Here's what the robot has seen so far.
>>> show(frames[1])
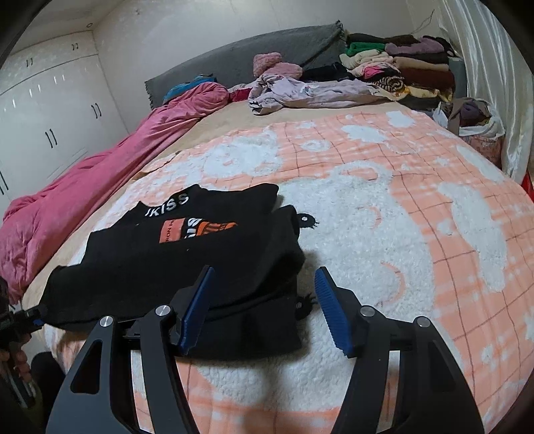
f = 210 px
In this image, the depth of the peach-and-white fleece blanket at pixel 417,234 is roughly 171 millimetres.
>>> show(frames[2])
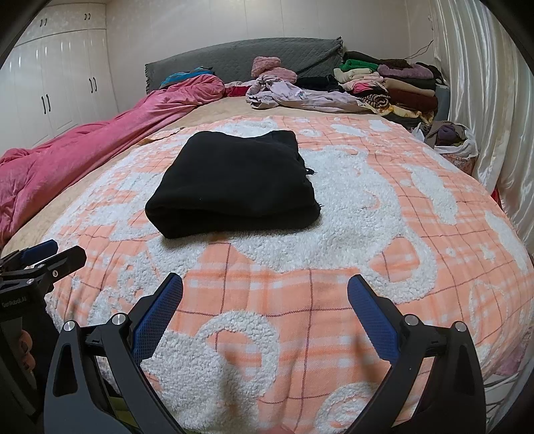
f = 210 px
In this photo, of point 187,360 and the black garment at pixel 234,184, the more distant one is the black garment at pixel 234,184.
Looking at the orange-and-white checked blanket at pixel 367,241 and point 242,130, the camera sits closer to the orange-and-white checked blanket at pixel 367,241.
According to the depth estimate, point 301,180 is 211 millimetres from the camera.
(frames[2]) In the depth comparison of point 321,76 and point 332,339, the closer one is point 332,339.
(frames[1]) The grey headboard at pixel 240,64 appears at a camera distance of 1535 millimetres.
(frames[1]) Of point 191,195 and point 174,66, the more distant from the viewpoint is point 174,66.
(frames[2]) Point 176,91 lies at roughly 1063 millimetres from the camera.
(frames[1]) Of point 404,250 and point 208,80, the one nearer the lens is point 404,250.
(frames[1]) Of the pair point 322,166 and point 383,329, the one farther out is point 322,166.
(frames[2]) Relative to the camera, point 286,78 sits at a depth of 1443 millimetres.
